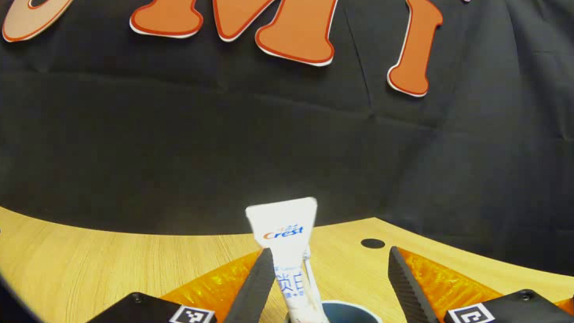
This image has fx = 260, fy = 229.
Distance of the spot at pixel (447, 104) from the lens? Give it in cm. Use a full sentence. The distance from the camera to the spot at pixel (447, 104) is 62.6 centimeters.
The spot at pixel (337, 60) is how far from the camera? Give it in cm. Use a full sentence. The distance from the camera to the spot at pixel (337, 60) is 45.5 centimeters.
How far is it from the spot at pixel (330, 216) over to the spot at pixel (447, 104)? Give it in cm. Use a full sentence. From the spot at pixel (330, 216) to the spot at pixel (447, 104) it is 51.1 centimeters.
Which object, the spot at pixel (330, 216) or the spot at pixel (156, 31), has more distance to the camera? Use a full sentence. Between the spot at pixel (330, 216) and the spot at pixel (156, 31), the one lying at greater depth is the spot at pixel (330, 216).
Give the depth of the spot at pixel (481, 5) relative to the camera. Give it in cm. Use a full sentence. The estimated depth of the spot at pixel (481, 5) from the camera is 49.7 centimeters.
Work out how far the spot at pixel (469, 129) is from the spot at pixel (241, 270). Give it in cm. Use a full sentence. A string stretched from the spot at pixel (469, 129) to the spot at pixel (241, 270) would measure 72.2 centimeters.
In this picture, how far from the camera is the spot at pixel (241, 270)? Give it in cm. Use a full sentence. Along the camera's viewing axis, the spot at pixel (241, 270) is 12.1 centimeters out.
